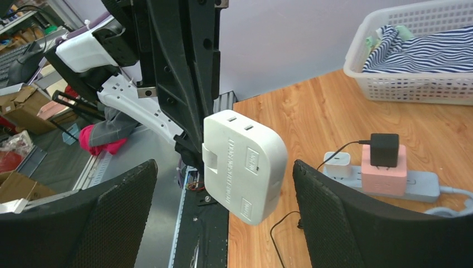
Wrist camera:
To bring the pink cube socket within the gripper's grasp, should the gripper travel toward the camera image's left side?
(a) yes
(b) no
(b) no
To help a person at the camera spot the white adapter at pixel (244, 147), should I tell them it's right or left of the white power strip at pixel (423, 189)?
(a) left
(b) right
(a) left
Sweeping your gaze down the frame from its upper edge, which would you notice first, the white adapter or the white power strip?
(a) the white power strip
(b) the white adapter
(b) the white adapter
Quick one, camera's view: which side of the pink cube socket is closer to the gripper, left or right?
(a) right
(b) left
(b) left
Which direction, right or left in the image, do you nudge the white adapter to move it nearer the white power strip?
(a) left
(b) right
(b) right
